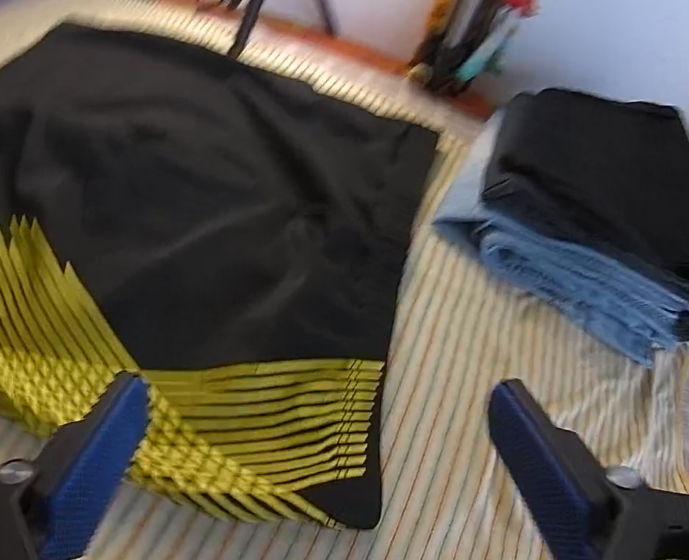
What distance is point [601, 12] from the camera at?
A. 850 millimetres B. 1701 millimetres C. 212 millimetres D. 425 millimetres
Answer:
D
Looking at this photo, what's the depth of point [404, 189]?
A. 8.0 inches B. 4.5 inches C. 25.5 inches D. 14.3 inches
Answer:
D
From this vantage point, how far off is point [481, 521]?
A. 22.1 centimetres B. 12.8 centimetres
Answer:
A
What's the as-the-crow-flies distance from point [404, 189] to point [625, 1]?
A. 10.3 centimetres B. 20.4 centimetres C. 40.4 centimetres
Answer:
C
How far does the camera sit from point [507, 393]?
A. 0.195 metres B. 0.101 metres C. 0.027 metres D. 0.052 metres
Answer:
B
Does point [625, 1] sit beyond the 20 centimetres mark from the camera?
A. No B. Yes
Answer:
B
